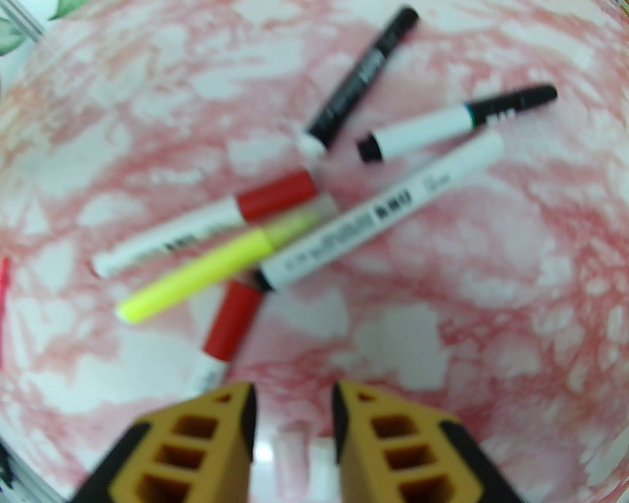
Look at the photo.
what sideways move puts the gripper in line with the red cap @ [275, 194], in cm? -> Roughly 1.2 cm to the left.
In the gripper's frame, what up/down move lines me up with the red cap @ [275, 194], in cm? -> It's 3.1 cm up.
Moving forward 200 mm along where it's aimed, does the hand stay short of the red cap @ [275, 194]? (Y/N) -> N
